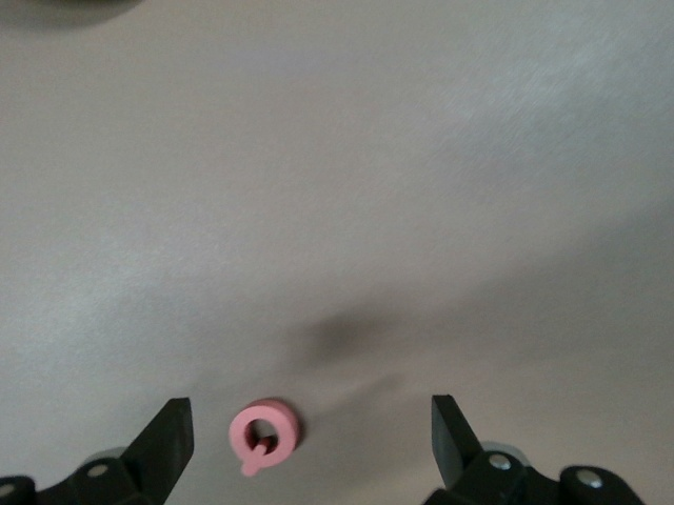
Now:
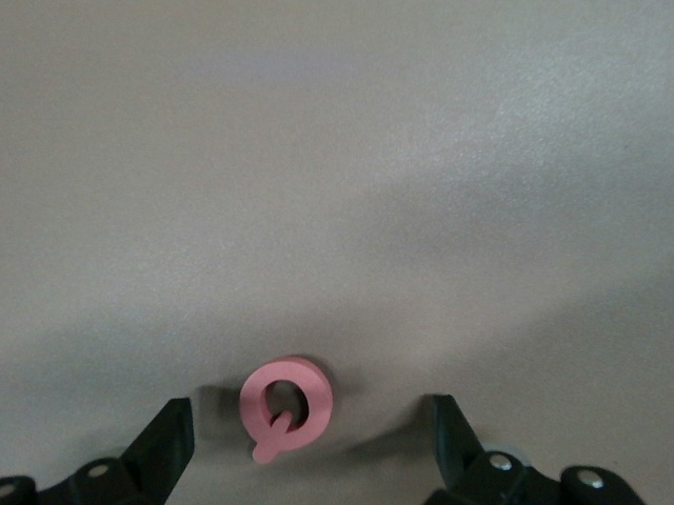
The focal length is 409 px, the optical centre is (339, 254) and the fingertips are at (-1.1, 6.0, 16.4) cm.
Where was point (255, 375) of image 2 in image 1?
[239, 415]
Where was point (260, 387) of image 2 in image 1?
[243, 424]
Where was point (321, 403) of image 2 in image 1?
[288, 435]
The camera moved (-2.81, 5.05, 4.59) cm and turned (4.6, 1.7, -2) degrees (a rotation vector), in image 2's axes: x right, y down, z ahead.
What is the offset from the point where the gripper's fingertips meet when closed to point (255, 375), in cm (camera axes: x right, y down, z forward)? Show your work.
Same point in image 1: (239, 415)
Lens distortion: small
With the camera's turn undone = (239, 415) rotated by (-4.6, -1.7, 2) degrees = (216, 452)
Disparity in y = 452 - 375 = 77 px
Pixels from centre = 452 - 254 = 198 px
Depth = (focal length × move down - pixels from centre × move ahead) / disparity = (409 × 5.05 - 198 × 4.59) / 77 = (2065.45 - 908.82) / 77 = 1156.63 / 77 = 15.0 cm
Right of the camera = (x - centre x) × depth / focal length = (255 - 339) × 15.0 / 409 = -3.1 cm
Down from the camera = (y - centre y) × depth / focal length = (375 - 254) × 15.0 / 409 = 4.4 cm
Offset = (right, down, depth) - fingertips = (-3.1, 4.4, 15.0) - (-1.1, 6.0, 16.4) = (-2.0, -1.6, -1.4) cm
Between the fingers? maybe
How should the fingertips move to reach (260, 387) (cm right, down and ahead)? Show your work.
Same point in image 1: (243, 424)
Lens distortion: small
With the camera's turn undone = (243, 424) rotated by (-4.6, -1.7, 2) degrees = (219, 462)
Disparity in y = 462 - 387 = 75 px
Pixels from centre = 462 - 254 = 208 px
Depth = (focal length × move down - pixels from centre × move ahead) / disparity = (409 × 5.05 - 208 × 4.59) / 75 = (2065.45 - 954.72) / 75 = 1110.73 / 75 = 14.8 cm
Right of the camera = (x - centre x) × depth / focal length = (260 - 339) × 14.8 / 409 = -2.9 cm
Down from the camera = (y - centre y) × depth / focal length = (387 - 254) × 14.8 / 409 = 4.8 cm
Offset = (right, down, depth) - fingertips = (-2.9, 4.8, 14.8) - (-1.1, 6.0, 16.4) = (-1.8, -1.2, -1.6) cm
Between the fingers? maybe
